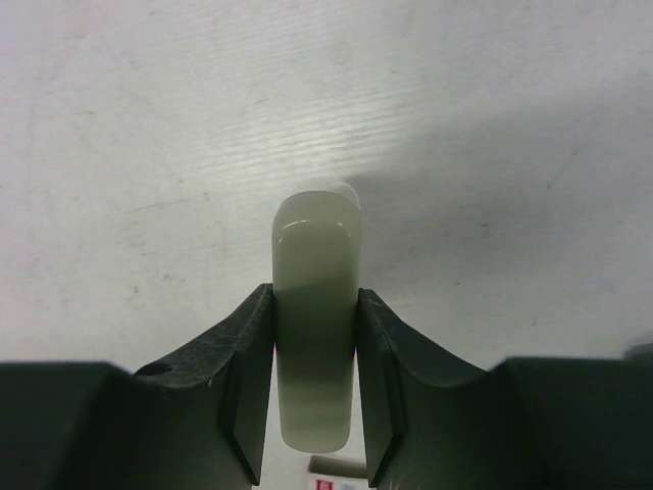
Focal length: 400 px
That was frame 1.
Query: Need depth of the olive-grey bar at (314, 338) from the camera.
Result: Somewhere near 13.4 cm.
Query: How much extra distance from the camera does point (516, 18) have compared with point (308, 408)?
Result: About 2.9 cm further away.
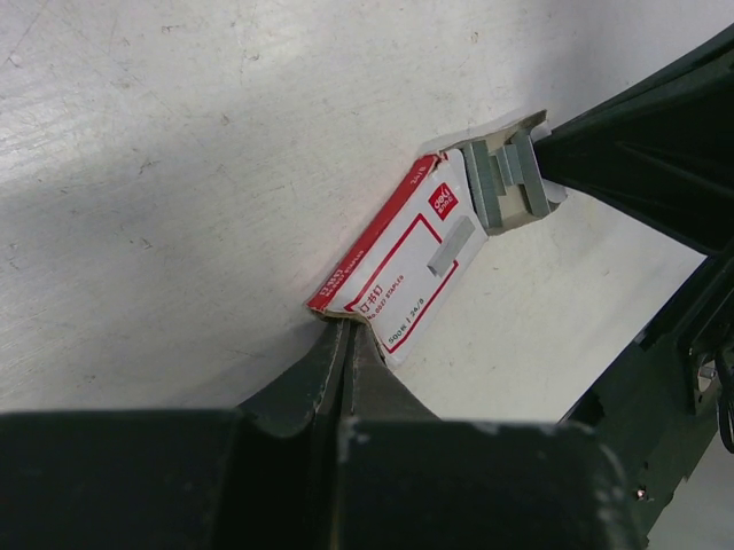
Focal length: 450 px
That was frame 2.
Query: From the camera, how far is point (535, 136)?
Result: Roughly 18.7 cm from the viewpoint.
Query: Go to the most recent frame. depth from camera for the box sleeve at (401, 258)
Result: Roughly 15.0 cm.
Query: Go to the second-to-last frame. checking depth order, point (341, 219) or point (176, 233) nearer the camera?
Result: I'd say point (341, 219).
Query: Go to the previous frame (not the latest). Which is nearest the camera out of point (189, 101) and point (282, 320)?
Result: point (282, 320)
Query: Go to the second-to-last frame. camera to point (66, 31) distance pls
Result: Looks like 21.6 cm.
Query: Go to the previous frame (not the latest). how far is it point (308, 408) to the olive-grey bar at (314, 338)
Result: ~3.1 cm
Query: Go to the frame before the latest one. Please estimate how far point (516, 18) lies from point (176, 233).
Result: Roughly 20.2 cm in a straight line.
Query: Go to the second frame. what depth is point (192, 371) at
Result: Its depth is about 12.6 cm.
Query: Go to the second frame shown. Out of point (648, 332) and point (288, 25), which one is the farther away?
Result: The more distant is point (648, 332).
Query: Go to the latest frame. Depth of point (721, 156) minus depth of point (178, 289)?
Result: About 2.3 cm further away.
